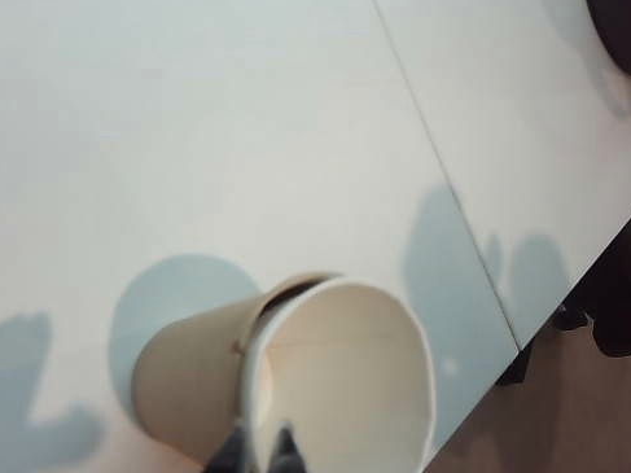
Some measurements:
Which way should the brown cup located at (185,376) slide to reach the farther side edge of the photo, left or right?
Options: right | left
right
Turn this picture upside down. Is the brown cup located at (185,376) then on the left or right of the nested cup located at (340,410)?
Options: right | left
right
